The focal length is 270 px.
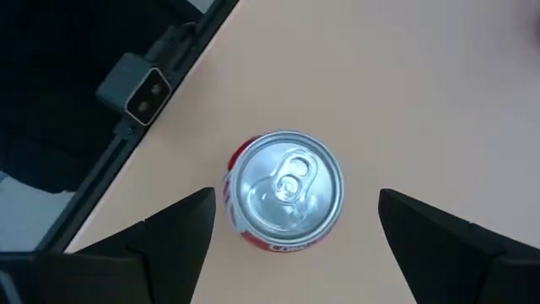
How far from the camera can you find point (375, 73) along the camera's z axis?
0.927 feet

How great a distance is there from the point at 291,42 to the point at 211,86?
9.5 cm

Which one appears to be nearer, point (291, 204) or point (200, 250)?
point (200, 250)

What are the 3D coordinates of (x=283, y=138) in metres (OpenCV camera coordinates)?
(0.005, -0.007, 0.134)

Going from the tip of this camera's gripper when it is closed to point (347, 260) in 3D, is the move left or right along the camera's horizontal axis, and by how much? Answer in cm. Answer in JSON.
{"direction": "right", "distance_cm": 5.7}

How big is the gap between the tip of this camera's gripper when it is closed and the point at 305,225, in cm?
2.2

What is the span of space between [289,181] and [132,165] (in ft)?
0.587

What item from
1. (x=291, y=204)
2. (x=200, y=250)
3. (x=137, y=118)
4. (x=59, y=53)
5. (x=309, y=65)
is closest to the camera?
(x=200, y=250)

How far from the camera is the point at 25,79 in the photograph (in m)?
0.360

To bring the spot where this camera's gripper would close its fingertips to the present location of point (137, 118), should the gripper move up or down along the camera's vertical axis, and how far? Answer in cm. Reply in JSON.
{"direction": "up", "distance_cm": 4.7}

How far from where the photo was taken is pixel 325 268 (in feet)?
0.793

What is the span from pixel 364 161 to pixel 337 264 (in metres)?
0.099

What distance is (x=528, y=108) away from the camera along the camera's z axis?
11.40 inches

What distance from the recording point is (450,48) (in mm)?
296

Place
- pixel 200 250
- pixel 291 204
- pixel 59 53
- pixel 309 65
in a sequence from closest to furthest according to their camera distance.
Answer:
pixel 200 250 < pixel 291 204 < pixel 309 65 < pixel 59 53

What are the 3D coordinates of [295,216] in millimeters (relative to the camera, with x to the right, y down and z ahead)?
(11, 29, 125)

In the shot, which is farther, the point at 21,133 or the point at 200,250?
the point at 21,133

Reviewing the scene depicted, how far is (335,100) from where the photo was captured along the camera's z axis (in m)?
0.273

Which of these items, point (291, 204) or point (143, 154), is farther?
point (143, 154)

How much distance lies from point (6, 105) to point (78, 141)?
0.302 feet

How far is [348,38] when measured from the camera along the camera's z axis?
0.947 ft

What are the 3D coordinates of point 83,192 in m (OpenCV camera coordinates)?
(-0.166, 0.035, 0.237)

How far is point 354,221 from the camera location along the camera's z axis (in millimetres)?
251

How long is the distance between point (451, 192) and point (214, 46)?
10.89 inches

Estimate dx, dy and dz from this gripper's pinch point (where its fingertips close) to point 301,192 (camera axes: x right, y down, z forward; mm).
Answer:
(3, 0, 18)

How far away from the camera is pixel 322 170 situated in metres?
0.131

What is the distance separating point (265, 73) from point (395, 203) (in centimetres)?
21.1
